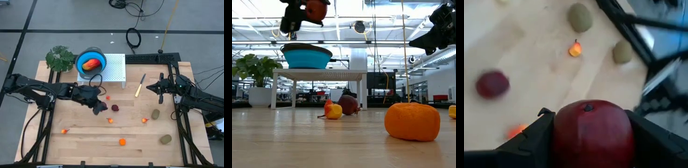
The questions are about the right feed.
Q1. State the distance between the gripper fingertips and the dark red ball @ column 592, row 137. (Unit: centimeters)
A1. 3.4 cm, roughly.

